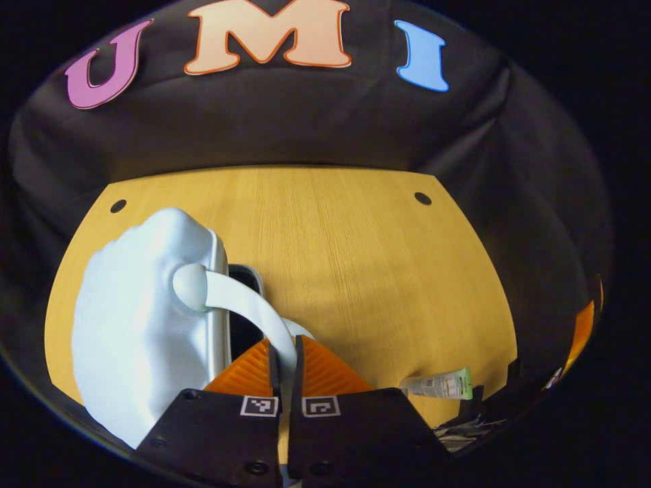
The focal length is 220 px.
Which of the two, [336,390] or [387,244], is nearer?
[336,390]

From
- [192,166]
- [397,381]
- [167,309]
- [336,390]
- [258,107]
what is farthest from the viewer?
[192,166]

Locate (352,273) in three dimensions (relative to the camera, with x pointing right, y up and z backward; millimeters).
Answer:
(41, -49, -319)

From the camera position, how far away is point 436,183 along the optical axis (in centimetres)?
54.1

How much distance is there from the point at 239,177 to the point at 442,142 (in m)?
0.496

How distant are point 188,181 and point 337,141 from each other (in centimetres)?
33.8

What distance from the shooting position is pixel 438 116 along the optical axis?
35.9 cm

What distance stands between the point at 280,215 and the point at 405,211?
0.257 m

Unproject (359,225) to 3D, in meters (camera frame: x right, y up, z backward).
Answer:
(0.060, 0.037, -0.382)

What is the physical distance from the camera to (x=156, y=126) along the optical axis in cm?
26.2

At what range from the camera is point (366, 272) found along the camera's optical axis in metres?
0.324

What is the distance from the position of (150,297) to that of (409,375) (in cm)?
31.4

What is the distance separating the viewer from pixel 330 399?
67 mm

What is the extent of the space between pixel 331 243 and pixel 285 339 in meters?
0.242

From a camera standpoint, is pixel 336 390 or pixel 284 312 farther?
pixel 284 312

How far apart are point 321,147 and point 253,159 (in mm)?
149

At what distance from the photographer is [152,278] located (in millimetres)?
108

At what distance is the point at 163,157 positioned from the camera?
334 mm

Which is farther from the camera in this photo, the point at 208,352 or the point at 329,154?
the point at 329,154

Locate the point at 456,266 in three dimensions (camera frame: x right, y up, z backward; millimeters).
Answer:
(256, -47, -365)

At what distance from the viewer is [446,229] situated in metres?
0.424

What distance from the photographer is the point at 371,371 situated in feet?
0.761

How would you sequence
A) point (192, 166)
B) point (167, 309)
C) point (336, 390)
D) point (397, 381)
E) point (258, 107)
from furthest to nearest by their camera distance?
point (192, 166) → point (258, 107) → point (397, 381) → point (167, 309) → point (336, 390)
